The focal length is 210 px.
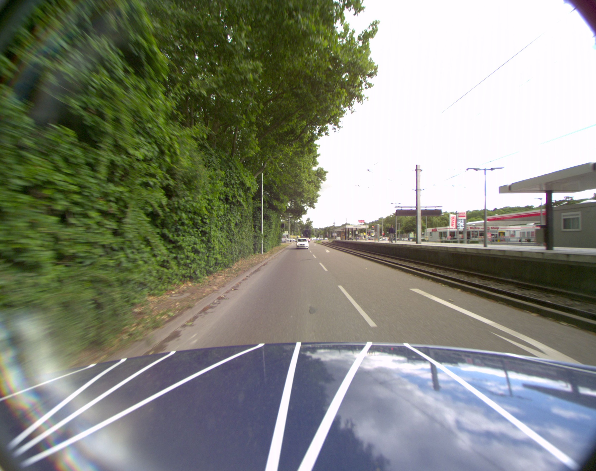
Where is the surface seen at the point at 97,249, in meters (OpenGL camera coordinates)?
(-2.58, -0.14, -2.67)

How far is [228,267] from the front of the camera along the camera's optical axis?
29.6 feet

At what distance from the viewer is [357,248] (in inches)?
1216

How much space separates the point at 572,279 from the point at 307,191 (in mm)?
21311

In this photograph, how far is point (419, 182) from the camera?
17.3 m

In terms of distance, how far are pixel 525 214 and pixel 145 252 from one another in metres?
53.9

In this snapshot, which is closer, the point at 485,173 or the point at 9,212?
the point at 9,212

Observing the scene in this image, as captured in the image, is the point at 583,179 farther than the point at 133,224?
Yes

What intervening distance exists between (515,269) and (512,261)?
0.88 m

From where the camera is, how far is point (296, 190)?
916 inches

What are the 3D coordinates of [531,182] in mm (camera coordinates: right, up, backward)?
(8254, 1951, -7434)

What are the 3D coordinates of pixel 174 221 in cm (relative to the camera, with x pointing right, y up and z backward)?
(-305, 39, -511)

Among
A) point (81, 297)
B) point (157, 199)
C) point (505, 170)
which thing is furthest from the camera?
point (505, 170)

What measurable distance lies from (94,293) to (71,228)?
0.80 m

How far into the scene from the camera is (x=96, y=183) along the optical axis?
264cm

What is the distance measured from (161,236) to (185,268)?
1.39 metres

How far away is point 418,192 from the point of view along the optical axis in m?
17.4

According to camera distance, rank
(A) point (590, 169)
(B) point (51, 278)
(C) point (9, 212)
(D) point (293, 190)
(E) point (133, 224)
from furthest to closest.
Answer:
(D) point (293, 190) > (A) point (590, 169) > (E) point (133, 224) > (B) point (51, 278) > (C) point (9, 212)

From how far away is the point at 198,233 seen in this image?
21.3ft

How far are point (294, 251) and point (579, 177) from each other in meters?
20.1

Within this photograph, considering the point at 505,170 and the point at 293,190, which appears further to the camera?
the point at 293,190

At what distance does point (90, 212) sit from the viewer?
258 cm

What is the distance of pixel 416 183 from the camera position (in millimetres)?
17578
